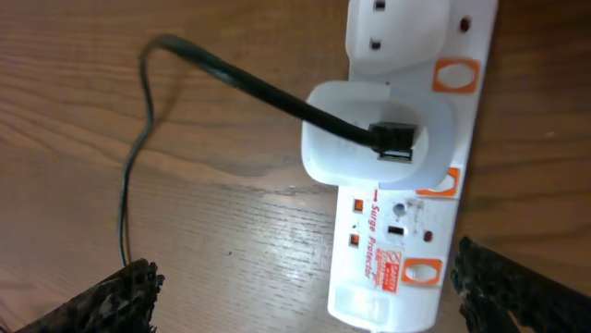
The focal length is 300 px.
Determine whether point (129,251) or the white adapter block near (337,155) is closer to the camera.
The white adapter block near (337,155).

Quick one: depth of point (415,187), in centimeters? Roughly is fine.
Around 14 centimeters.

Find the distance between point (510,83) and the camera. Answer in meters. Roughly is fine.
Around 0.16 meters.

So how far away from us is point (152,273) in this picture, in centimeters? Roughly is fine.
Around 9 centimeters.

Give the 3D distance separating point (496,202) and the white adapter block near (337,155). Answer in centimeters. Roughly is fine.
Around 11 centimeters.

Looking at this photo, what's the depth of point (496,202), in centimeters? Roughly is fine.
Around 17 centimeters.

